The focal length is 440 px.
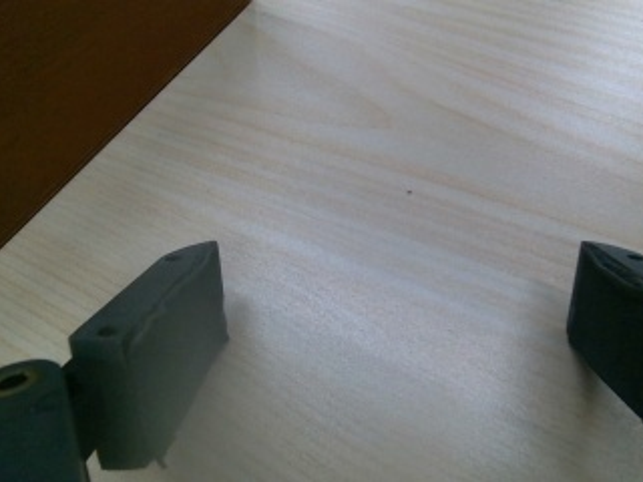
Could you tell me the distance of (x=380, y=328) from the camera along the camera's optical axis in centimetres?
10.2

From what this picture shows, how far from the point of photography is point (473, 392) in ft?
0.31

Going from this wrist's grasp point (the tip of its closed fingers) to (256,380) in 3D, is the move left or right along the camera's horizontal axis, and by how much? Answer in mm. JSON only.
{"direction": "left", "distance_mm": 33}

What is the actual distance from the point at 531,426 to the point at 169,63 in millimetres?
146

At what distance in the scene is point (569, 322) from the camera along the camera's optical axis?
0.09 m

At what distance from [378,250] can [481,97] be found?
0.06m

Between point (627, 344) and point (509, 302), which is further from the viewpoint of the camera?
point (509, 302)

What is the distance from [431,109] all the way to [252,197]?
0.06 m

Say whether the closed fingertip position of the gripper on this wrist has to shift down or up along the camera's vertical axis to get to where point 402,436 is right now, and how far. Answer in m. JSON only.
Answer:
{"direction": "down", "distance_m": 0.035}

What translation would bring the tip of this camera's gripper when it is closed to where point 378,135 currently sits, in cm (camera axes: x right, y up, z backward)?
(-0.1, 3.8, -1.8)

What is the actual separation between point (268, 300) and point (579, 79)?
0.12 m

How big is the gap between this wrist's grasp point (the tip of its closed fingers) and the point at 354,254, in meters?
0.01

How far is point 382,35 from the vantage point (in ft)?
0.49

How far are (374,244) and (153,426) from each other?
0.216ft

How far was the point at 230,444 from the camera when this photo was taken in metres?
0.09

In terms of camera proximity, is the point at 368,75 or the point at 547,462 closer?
the point at 547,462

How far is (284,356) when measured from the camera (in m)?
0.10

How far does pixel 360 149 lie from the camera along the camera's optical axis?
5.02 inches

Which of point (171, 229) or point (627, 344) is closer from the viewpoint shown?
point (627, 344)

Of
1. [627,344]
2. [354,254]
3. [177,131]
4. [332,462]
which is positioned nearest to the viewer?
[627,344]

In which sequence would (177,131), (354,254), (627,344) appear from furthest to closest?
(177,131), (354,254), (627,344)

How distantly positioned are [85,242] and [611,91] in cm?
16.3

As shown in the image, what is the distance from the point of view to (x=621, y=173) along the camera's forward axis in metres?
0.12

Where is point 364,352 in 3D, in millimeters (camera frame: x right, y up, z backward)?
(10, -26, -100)

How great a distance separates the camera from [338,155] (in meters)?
0.13

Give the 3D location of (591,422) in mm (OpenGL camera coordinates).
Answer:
(58, -39, -88)

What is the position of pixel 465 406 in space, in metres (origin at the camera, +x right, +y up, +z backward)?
(0.031, -0.036, -0.092)
